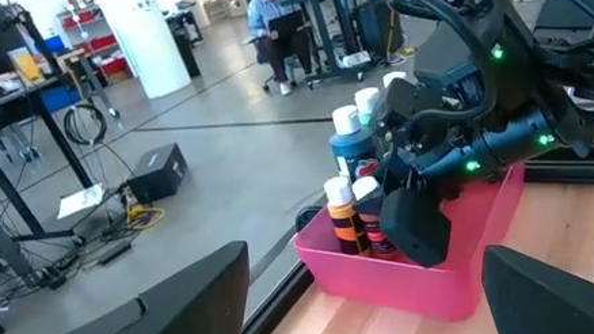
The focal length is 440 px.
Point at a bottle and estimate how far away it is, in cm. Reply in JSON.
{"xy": [351, 141], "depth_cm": 46.8}
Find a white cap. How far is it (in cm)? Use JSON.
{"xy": [345, 114], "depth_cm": 46.7}
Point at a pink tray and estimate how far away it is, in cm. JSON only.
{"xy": [436, 293], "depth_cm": 38.0}
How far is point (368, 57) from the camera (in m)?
4.228
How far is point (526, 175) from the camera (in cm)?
54.1
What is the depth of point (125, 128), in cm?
507.8
